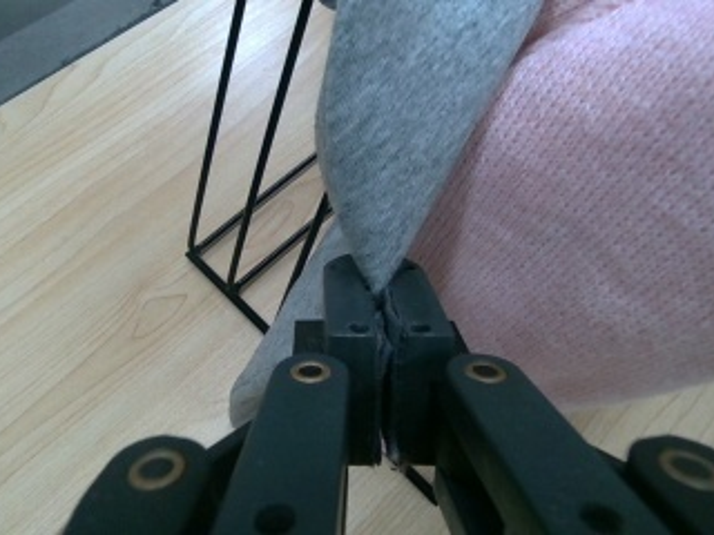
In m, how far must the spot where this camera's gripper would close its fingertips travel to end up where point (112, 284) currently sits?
0.167

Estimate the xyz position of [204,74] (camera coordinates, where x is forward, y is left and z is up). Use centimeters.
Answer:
(30.0, 9.7, 12.3)

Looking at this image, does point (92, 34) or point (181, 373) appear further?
point (92, 34)

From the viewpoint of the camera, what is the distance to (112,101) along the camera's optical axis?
28.6 centimetres

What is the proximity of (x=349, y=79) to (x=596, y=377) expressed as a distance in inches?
3.10

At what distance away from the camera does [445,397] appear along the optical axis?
2.81 inches

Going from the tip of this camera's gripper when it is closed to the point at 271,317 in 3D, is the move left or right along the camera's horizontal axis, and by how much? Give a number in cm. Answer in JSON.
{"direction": "left", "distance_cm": 4.1}

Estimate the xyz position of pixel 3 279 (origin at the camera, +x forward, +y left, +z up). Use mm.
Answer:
(227, 177, -6)

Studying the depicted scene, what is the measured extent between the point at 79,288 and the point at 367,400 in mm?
203

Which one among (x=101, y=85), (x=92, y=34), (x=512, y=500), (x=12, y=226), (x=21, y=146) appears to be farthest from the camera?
(x=92, y=34)

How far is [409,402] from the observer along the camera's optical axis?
7.9cm

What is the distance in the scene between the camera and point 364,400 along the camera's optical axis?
78mm

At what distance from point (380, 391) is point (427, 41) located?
55 mm

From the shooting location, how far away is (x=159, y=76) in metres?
0.297

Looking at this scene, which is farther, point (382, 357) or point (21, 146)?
point (21, 146)

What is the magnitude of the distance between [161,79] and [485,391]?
0.302 metres

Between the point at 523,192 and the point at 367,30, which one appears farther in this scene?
the point at 523,192

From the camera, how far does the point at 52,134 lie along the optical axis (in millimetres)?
272

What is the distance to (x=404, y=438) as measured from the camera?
3.19 inches

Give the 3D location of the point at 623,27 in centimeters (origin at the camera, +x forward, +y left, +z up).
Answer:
(8.2, -4.3, 3.9)

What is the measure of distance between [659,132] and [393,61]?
4.3 centimetres

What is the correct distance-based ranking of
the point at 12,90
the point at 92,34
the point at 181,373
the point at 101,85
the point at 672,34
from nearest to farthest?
the point at 672,34
the point at 181,373
the point at 101,85
the point at 12,90
the point at 92,34

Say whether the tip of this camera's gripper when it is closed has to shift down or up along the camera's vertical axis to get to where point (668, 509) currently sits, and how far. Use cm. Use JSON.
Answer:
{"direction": "down", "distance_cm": 1.8}

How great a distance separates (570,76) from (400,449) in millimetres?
69

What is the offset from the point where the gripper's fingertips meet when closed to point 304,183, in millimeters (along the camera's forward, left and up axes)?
(147, 29, 53)

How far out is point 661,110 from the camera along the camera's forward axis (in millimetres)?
78

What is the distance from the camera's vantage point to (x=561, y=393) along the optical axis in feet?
0.313
